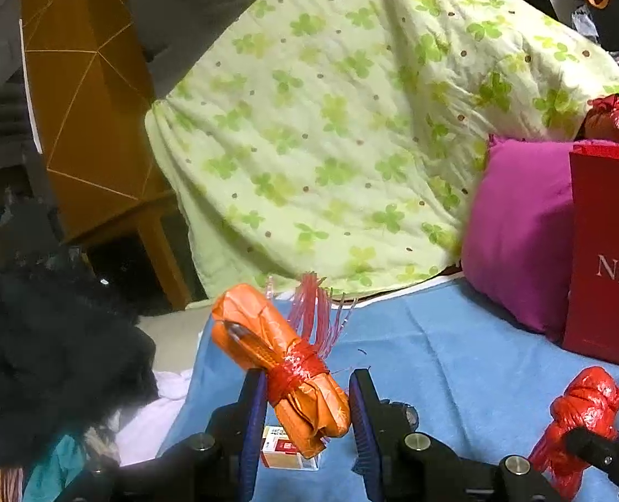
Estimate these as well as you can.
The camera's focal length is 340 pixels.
**Find the magenta pillow. Give the pixel, then the depth in millimeters. Don't guess: give "none" if it isn't shown.**
column 520, row 234, 523 mm

**Depth reading at the blue sheet located at column 443, row 355, in millimeters? Don't guess: give "none" if it isn't shown.**
542

**Range to the point at column 112, row 200, in millimeters?**
964

**Depth to the green clover quilt located at column 349, row 107, please. (in millimeters)
Don't guess: give "none" if it isn't shown.**
1022

